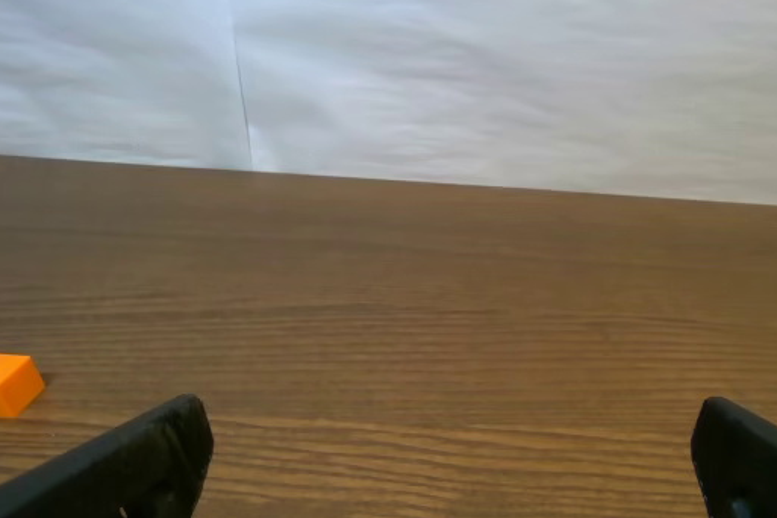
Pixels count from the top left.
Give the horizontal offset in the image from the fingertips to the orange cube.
26 cm to the left
